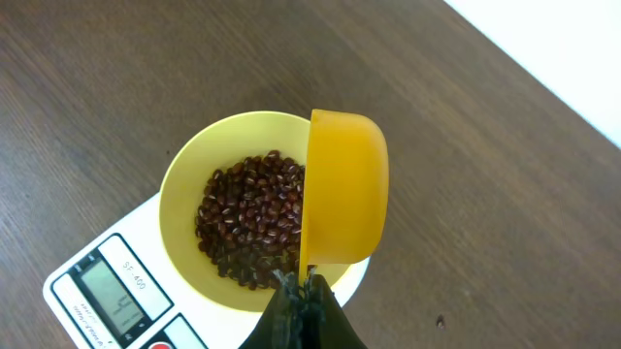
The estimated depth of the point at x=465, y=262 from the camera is 27.1 cm.
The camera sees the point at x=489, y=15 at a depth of 35.3 cm.
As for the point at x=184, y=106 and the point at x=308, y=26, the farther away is the point at x=308, y=26.
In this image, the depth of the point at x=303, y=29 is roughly 33.7 cm.
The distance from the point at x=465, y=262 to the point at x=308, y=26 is 28.1 cm.
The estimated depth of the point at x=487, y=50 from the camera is 36.2 cm.
